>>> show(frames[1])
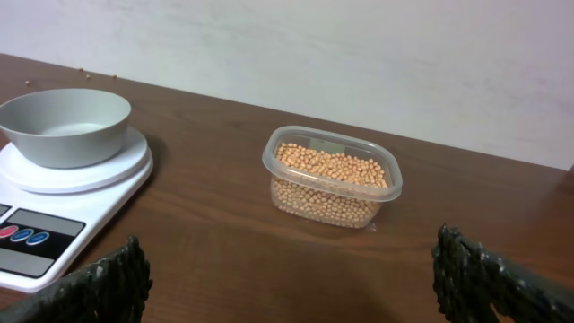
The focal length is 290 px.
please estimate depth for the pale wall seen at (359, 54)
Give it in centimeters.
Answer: 54.1 cm.
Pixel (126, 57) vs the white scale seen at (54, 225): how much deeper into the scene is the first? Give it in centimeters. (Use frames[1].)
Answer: 33.4 cm.
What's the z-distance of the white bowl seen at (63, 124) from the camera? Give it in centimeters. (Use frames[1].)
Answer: 35.0 cm.
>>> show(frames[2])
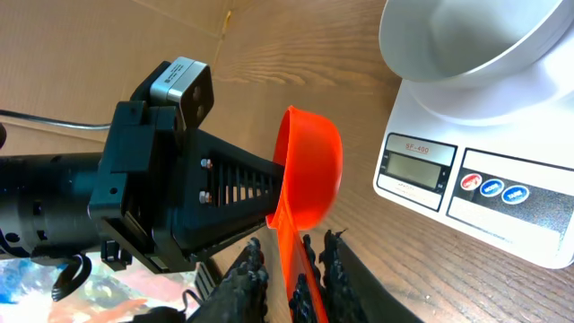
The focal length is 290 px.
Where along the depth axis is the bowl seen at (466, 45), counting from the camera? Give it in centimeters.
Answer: 21.5 cm.
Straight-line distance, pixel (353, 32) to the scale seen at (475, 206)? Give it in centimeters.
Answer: 27.2 cm.
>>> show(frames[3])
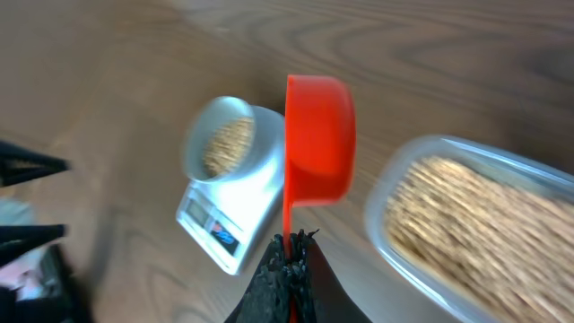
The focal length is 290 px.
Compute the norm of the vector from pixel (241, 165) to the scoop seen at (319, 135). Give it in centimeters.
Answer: 24.8 cm.
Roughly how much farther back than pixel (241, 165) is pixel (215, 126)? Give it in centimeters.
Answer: 7.4 cm.
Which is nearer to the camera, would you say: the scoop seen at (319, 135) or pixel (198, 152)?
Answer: The scoop seen at (319, 135).
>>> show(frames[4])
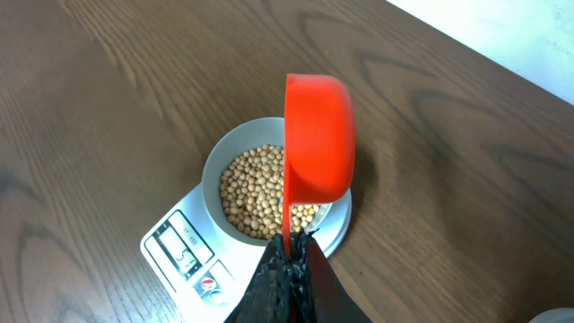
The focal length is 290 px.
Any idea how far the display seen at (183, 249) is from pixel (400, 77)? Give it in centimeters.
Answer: 33.3 cm.
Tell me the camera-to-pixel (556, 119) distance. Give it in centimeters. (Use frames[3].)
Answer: 26.3 cm.
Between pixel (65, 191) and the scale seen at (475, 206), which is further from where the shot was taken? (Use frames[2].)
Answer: The scale seen at (475, 206).
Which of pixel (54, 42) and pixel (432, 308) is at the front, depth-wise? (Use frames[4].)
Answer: Pixel (432, 308).
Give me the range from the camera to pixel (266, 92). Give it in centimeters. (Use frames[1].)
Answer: 59.8 cm.
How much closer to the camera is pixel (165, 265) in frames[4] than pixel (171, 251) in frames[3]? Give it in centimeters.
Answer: 17.3 cm.
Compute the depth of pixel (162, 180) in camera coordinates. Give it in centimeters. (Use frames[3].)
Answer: 55.4 cm.
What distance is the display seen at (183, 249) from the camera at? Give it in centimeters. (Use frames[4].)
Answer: 30.8 cm.
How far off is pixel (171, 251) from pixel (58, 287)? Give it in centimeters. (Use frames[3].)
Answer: 30.6 cm.
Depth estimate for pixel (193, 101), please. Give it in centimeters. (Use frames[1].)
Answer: 57.5 cm.
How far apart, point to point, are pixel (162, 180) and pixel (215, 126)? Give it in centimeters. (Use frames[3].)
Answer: 20.4 cm.
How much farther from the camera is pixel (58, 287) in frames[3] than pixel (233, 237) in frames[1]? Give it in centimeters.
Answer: 27.4 cm.
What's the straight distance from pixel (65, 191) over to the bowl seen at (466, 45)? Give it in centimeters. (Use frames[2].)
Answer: 27.3 cm.
